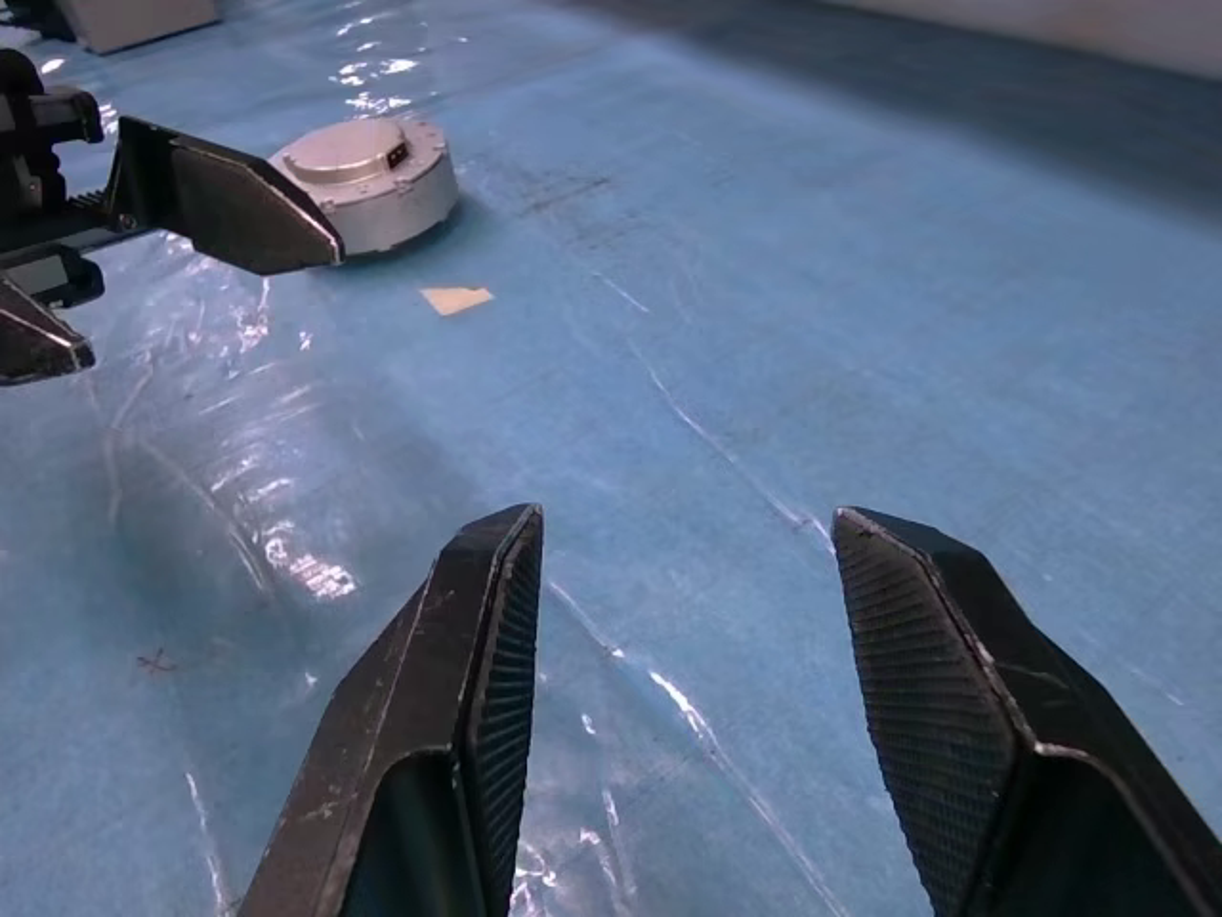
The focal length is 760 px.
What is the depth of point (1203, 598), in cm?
19.1
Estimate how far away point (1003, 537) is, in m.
0.211
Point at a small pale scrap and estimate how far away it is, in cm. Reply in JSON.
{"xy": [455, 298], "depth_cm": 32.8}
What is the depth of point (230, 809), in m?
0.180
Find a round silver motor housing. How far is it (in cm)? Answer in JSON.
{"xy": [361, 182], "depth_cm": 34.6}
